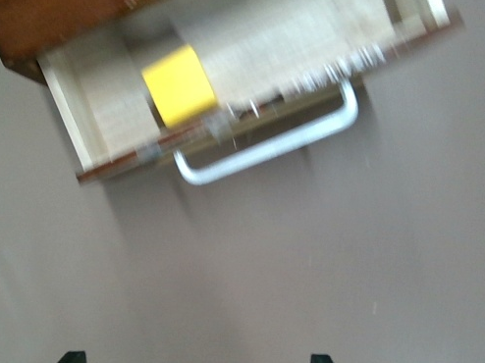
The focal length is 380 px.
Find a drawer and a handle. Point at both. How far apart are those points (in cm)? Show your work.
Drawer: pixel (280, 51), depth ≈ 35.3 cm
Handle: pixel (337, 121), depth ≈ 29.4 cm
Offset in the image plane ≈ 8.9 cm
Depth offset = 35.3 − 29.4 = 5.9 cm
Straight-line distance = √(offset in the image plane² + depth offset²) = √(8.9² + 5.9²) = 10.7 cm
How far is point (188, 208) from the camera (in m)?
0.50
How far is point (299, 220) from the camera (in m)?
0.49
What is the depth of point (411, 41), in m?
0.28
